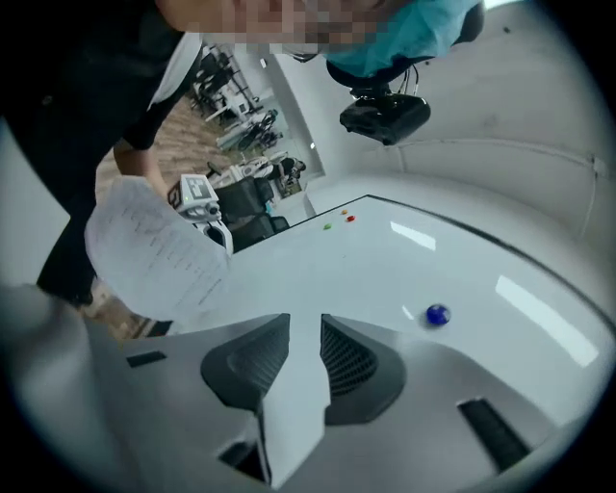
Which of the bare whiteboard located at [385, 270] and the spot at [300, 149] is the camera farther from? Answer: The spot at [300, 149]
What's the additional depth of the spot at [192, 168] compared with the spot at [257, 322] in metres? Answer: 1.626 m
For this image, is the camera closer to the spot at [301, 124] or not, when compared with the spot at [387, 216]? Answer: No
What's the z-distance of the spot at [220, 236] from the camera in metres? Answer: 0.288 m
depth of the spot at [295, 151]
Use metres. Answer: 3.891 m
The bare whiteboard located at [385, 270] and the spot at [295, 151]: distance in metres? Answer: 4.655 m
